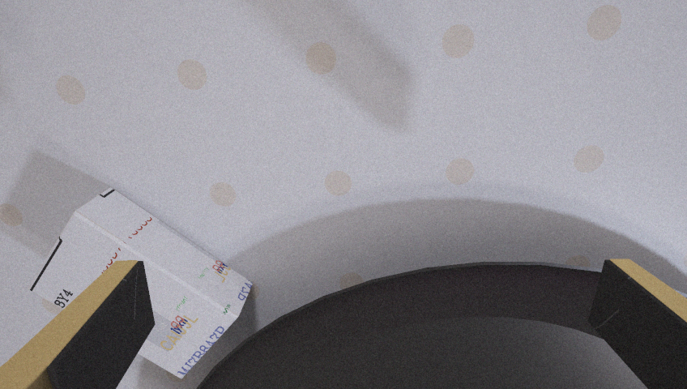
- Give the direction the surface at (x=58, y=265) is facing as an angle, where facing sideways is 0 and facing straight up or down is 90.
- approx. 90°
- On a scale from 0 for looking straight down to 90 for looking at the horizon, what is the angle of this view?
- approx. 23°
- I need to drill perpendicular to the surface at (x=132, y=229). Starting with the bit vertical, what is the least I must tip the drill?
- approx. 90°
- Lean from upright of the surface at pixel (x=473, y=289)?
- approx. 70°
